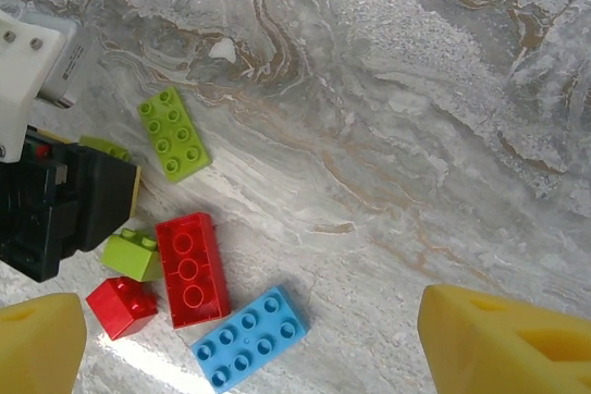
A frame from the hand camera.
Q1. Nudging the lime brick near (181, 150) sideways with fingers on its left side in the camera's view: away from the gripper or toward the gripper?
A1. Toward the gripper

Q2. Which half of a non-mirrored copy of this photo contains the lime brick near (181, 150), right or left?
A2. Left

